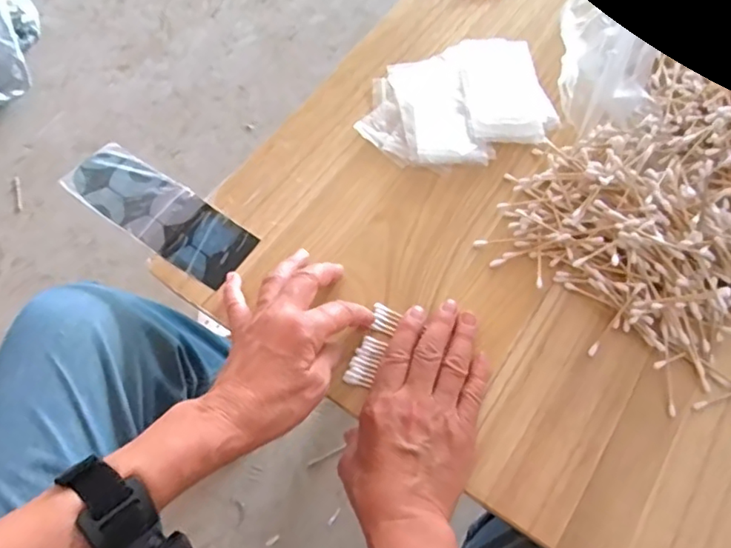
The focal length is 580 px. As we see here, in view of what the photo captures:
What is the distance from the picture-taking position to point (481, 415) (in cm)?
43.9

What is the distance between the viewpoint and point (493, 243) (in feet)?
1.65

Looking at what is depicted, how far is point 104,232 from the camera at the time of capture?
42.95 inches

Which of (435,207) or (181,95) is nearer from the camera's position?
(435,207)

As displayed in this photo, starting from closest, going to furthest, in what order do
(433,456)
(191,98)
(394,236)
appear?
(433,456) < (394,236) < (191,98)

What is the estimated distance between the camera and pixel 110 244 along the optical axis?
1089mm

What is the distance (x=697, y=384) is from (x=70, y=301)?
0.50 m

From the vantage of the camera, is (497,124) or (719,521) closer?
(719,521)

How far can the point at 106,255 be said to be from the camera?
3.543ft

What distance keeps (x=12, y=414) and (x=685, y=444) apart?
49.4 centimetres

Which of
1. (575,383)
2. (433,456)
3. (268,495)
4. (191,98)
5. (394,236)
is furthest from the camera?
(191,98)

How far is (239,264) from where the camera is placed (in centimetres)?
49.5

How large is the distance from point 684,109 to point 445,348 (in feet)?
1.03

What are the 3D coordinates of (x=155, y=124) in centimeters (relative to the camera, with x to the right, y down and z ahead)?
(-44.2, -31.4, 121.8)

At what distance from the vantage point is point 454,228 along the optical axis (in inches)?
20.12

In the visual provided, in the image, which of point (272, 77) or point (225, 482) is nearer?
point (225, 482)

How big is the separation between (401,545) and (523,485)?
0.367 ft

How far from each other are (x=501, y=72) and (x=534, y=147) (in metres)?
0.09

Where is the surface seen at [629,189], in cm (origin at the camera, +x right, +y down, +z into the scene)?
(22.4, -7.1, 49.1)

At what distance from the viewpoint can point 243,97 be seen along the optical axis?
4.018 ft

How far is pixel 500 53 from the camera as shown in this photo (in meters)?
0.59

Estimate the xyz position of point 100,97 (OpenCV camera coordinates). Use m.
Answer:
(-0.569, -0.379, 1.243)
